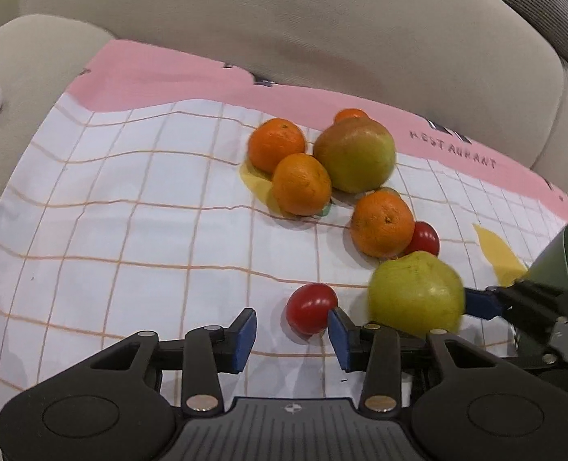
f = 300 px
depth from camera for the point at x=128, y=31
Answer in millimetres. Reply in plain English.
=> Relative to the camera, the point at x=128, y=31 sits at a depth of 316mm.
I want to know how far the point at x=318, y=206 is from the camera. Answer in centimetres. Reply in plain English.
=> The z-distance from the camera to the point at x=318, y=206 is 21.4cm.
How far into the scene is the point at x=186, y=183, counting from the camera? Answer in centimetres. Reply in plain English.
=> The depth of the point at x=186, y=183 is 22.0cm.
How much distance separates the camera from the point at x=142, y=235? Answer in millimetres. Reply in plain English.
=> From the viewpoint of this photo, the point at x=142, y=235 is 191mm away.
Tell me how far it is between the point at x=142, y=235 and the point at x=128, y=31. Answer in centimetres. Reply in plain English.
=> The segment joining the point at x=142, y=235 and the point at x=128, y=31 has a length of 33.4cm.
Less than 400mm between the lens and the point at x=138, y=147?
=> Yep
